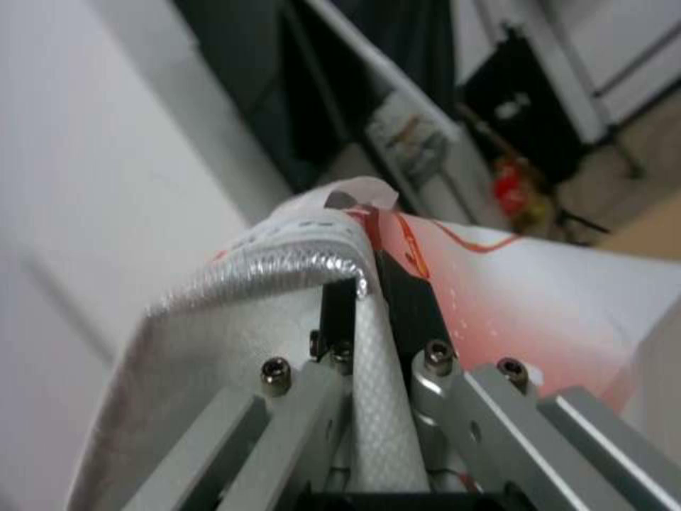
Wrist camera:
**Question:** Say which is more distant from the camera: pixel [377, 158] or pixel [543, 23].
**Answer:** pixel [543, 23]

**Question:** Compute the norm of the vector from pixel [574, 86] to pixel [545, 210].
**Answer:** about 0.63 m

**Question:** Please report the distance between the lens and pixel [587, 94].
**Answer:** about 2.16 m

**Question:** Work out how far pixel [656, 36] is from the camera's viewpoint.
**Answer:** about 1.98 m

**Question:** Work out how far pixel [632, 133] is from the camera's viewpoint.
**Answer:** about 2.16 m

